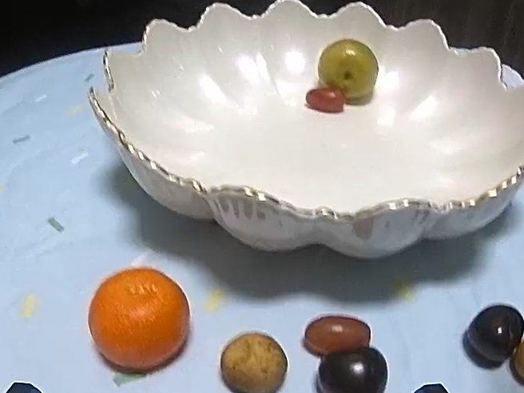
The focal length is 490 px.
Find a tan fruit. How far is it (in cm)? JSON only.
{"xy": [254, 365], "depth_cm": 19.2}
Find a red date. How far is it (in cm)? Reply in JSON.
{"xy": [335, 334], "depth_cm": 20.8}
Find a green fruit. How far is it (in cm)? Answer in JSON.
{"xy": [347, 66], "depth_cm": 34.4}
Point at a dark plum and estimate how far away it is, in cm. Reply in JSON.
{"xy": [352, 379], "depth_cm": 18.6}
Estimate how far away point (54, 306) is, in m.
0.238
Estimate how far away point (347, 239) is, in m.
0.207
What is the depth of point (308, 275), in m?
0.251
